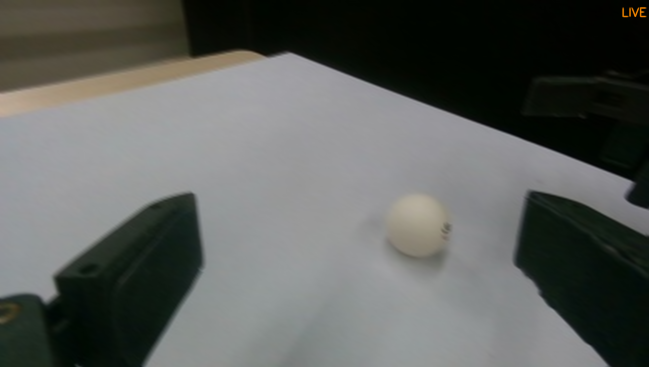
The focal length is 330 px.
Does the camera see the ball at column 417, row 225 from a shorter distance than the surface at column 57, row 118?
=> yes
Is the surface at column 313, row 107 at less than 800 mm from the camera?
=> yes
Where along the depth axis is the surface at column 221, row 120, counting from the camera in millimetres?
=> ~328 mm
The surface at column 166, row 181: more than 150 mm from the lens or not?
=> yes
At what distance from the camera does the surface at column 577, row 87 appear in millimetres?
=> ~211 mm
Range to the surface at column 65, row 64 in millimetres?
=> ~1236 mm
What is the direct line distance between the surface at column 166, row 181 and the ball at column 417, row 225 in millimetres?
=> ~182 mm
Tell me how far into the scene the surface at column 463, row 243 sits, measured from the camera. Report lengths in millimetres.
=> ~239 mm
